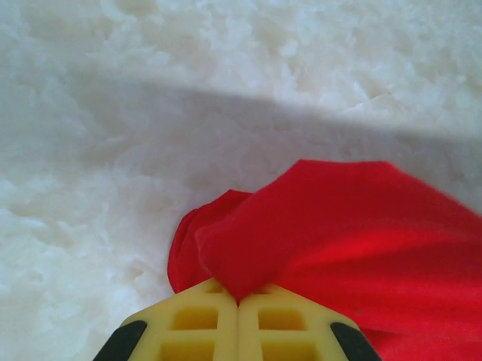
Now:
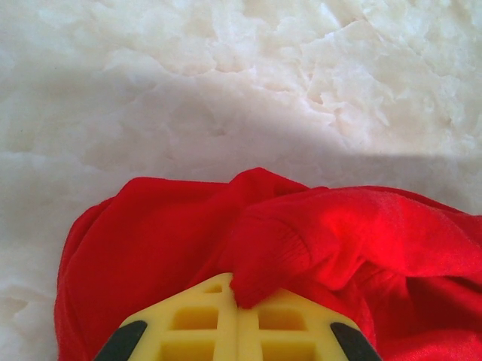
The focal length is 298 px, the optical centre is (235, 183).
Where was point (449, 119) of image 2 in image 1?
[462, 173]
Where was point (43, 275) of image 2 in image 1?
[153, 256]
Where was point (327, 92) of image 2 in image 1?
[355, 147]
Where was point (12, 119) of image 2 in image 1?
[146, 155]
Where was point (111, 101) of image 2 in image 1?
[204, 147]
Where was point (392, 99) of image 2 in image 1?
[409, 154]
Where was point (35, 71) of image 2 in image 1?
[161, 126]
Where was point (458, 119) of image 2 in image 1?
[470, 174]
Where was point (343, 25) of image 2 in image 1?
[370, 97]
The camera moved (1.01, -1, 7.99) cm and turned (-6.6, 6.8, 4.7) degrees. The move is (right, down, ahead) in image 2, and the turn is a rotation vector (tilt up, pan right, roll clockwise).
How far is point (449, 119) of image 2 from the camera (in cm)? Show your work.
In image 1: (462, 173)
Lens distortion: small
With the camera's turn undone = (462, 173) rotated by (6.6, -6.8, -4.7) degrees = (410, 124)
Shift in x = 410 - 449 = -39 px
Pixels from centre = 410 - 235 = 175 px
Depth = (focal length * move right - pixels from centre * move ahead) / shift = (298 * 1.01 - 175 * 7.99) / (-39) = (300.98 - 1398.25) / (-39) = -1097.27 / (-39) = 28.1 cm
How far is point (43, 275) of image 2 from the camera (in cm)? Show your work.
In image 1: (153, 256)
Lens distortion: small
With the camera's turn undone = (153, 256) rotated by (6.6, -6.8, -4.7) degrees = (121, 231)
Shift in x = 121 - 43 = 78 px
Pixels from centre = 121 - 235 = -114 px
Depth = (focal length * move right - pixels from centre * move ahead) / shift = (298 * 1.01 - (-114) * 7.99) / 78 = (300.98 - (-910.86)) / 78 = 1211.84 / 78 = 15.5 cm
